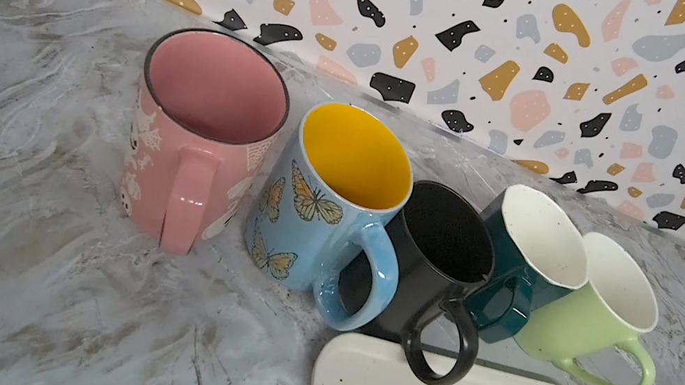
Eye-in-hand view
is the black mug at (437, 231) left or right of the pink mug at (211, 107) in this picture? right
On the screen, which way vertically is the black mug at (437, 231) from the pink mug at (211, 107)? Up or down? down
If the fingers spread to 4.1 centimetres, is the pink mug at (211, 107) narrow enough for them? no
